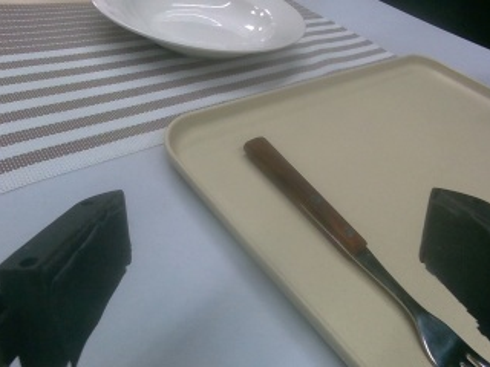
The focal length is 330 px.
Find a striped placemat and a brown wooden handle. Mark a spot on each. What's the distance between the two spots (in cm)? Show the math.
Striped placemat: pixel (71, 92), depth ≈ 24.7 cm
Brown wooden handle: pixel (267, 158), depth ≈ 21.6 cm
Offset across the image ≈ 15.3 cm
Depth offset = 24.7 - 21.6 = 3.1 cm
Distance = √(offset across the image² + depth offset²) = √(15.3² + 3.1²) = 15.6 cm
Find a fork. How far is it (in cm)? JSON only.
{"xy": [447, 350], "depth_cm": 15.3}
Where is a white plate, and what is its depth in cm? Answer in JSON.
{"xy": [207, 28], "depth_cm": 36.6}
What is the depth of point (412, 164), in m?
0.261
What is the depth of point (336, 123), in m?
0.282
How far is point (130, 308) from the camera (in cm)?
14.7
